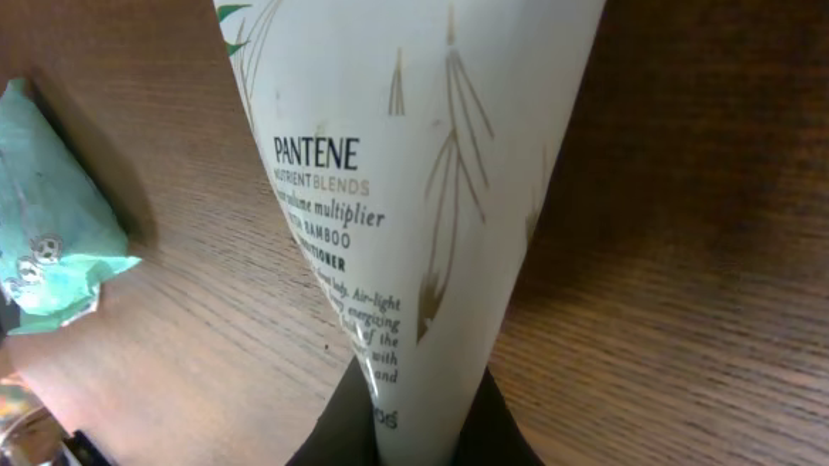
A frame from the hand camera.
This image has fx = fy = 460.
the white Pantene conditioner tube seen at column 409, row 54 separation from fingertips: 6.6cm
